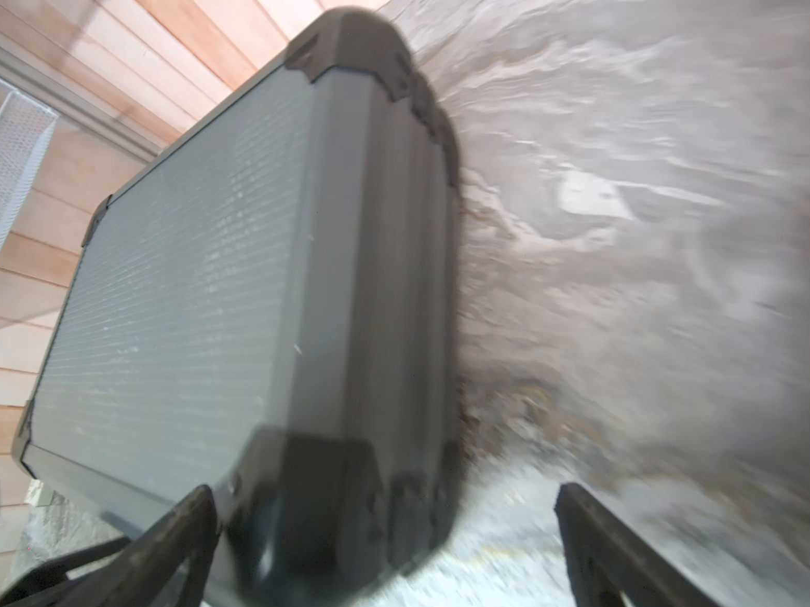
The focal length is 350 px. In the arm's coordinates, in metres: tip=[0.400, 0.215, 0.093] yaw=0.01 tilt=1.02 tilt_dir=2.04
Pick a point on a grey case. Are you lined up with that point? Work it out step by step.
Grey case: pixel (249, 364)
Going straight down, the gripper lands at: (498, 491)
Gap right in the picture: about -0.042 m
Gap up in the picture: about 0.037 m
Picture right, in the arm's axes = (cos(yaw), sin(yaw)) = (cos(0.01), sin(0.01)) = (1.000, 0.010)
Picture up, in the arm's axes = (-sin(yaw), cos(yaw)) = (-0.010, 1.000)
Move = gap right * picture right + gap up * picture up = -0.042 * (1.000, 0.010) + 0.037 * (-0.010, 1.000) = (-0.042, 0.037) m
New position = tip + move = (0.400, 0.215) + (-0.042, 0.037) = (0.358, 0.252) m
Distance to move = sqrt((-0.042)^2 + 0.037^2) = 0.056 m
Lined up (within 0.02 m)? 0.056 >= 0.02, so no
